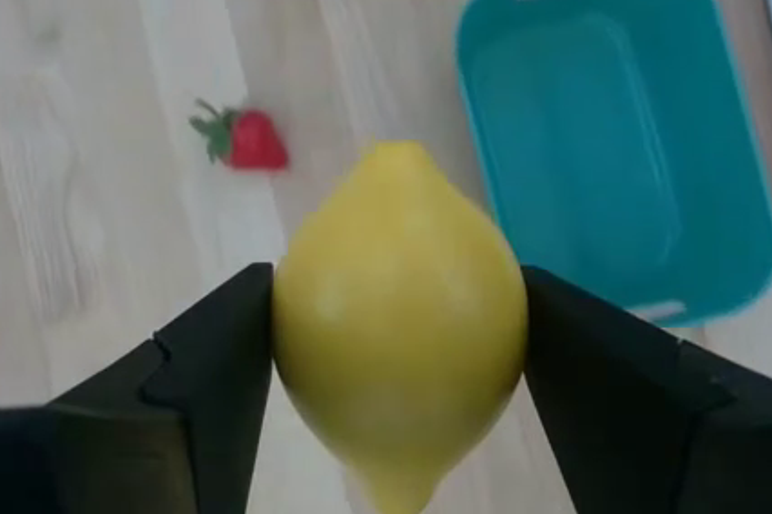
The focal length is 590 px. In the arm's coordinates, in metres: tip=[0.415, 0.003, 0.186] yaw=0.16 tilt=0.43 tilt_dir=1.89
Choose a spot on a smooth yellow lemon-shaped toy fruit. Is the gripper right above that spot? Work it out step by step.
Smooth yellow lemon-shaped toy fruit: pixel (399, 339)
Spot straight below the gripper: (405, 297)
Gap right in the image ≈ -0.001 m
Gap up in the image ≈ -0.003 m
Image right, in the arm's axes = (cos(yaw), sin(yaw)) = (cos(0.16), sin(0.16)) = (0.987, 0.159)
Image up, in the arm's axes = (-sin(yaw), cos(yaw)) = (-0.159, 0.987)
Move = gap right × image right + gap up × image up = -0.001 × (0.987, 0.159) + (-0.003) × (-0.159, 0.987) = (-0.001, -0.003) m
New position = tip + move = (0.415, 0.003) + (-0.001, -0.003) = (0.414, 0.000) m
Length of the move = √((-0.001)² + (-0.003)²) = 0.003 m
Lined up (within 0.02 m)? 0.003 < 0.02, so yes
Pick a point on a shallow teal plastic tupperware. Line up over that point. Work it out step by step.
Shallow teal plastic tupperware: pixel (618, 127)
Spot straight below the gripper: (405, 297)
Gap right in the image ≈ 0.107 m
Gap up in the image ≈ 0.065 m
Image right, in the arm's axes = (cos(yaw), sin(yaw)) = (cos(0.16), sin(0.16)) = (0.987, 0.159)
Image up, in the arm's axes = (-sin(yaw), cos(yaw)) = (-0.159, 0.987)
Move = gap right × image right + gap up × image up = 0.107 × (0.987, 0.159) + 0.065 × (-0.159, 0.987) = (0.095, 0.081) m
New position = tip + move = (0.415, 0.003) + (0.095, 0.081) = (0.510, 0.084) m
Length of the move = √(0.095² + 0.081²) = 0.125 m
Lined up already (within 0.02 m)? 0.125 ≥ 0.02, so no
